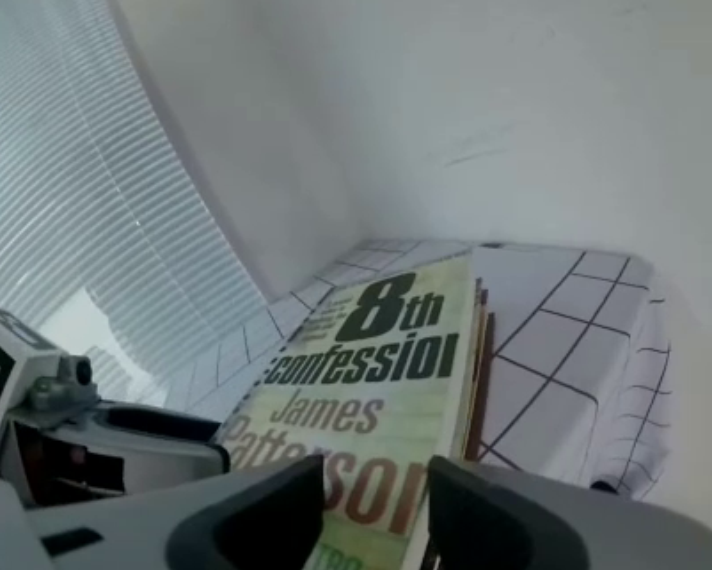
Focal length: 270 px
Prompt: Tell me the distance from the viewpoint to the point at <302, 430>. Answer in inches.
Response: Estimated at 4.6 in.

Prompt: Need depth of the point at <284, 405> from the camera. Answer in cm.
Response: Maybe 13.6 cm.

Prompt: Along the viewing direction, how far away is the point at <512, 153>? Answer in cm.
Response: The point at <512, 153> sits about 28.0 cm away.

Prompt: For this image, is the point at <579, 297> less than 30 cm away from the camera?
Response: Yep.

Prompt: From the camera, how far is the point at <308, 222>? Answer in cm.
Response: 64.7 cm from the camera.

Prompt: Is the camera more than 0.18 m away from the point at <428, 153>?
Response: Yep.

